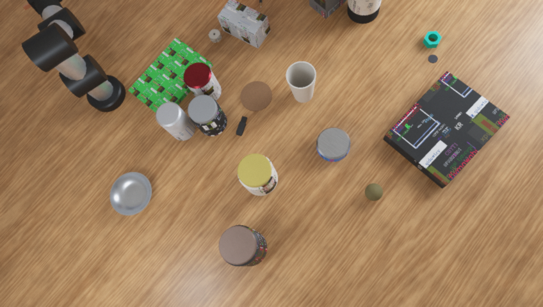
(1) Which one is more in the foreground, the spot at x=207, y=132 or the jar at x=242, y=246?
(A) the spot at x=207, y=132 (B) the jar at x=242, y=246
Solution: B
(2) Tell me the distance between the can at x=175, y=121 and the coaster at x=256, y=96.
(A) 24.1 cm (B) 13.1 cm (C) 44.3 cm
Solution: A
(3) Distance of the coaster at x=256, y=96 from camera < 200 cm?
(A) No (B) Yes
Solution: B
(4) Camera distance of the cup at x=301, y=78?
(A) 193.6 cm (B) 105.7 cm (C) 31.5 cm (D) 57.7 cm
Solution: B
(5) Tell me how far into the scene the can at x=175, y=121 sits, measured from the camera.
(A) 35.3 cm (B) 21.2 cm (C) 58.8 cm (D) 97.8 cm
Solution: D
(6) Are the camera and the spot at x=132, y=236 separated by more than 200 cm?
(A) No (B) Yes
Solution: A
